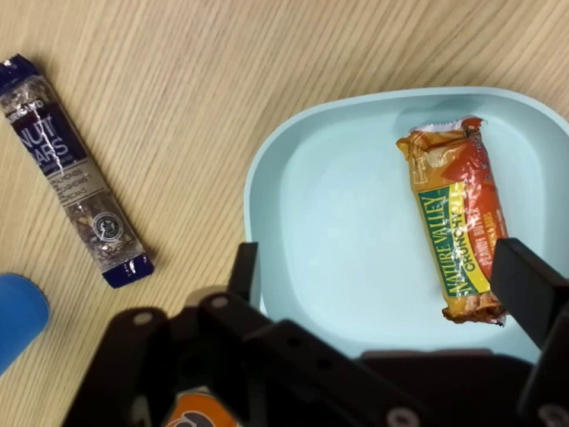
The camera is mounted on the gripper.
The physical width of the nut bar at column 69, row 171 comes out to 3 cm.
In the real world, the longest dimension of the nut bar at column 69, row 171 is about 17 cm.
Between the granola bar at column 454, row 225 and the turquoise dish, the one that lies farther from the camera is the turquoise dish.
